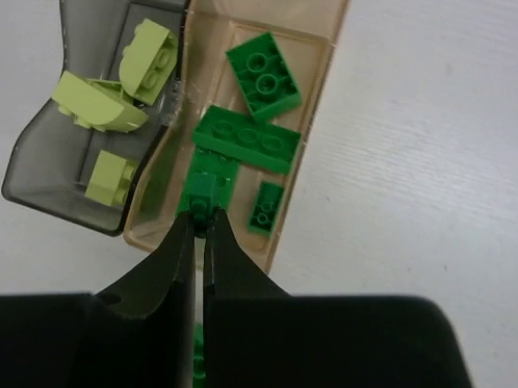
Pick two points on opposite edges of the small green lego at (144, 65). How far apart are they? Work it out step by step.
Real size ≈ 4.6 cm
Opposite edges: (129, 93), (165, 28)
Size in the image = √((165 - 129)² + (93 - 28)²) = 74 px
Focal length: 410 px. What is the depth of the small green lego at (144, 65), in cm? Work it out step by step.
Distance from the camera = focal length · real size / size in the image = 410 · 4.6 / 74 = 25.5 cm
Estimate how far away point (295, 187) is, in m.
0.267
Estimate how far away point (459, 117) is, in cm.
25.1
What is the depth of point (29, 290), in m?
0.301
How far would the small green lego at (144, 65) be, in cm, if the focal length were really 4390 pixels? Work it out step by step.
Distance from the camera = focal length · real size / size in the image = 4390 · 4.6 / 74 = 272.9 cm
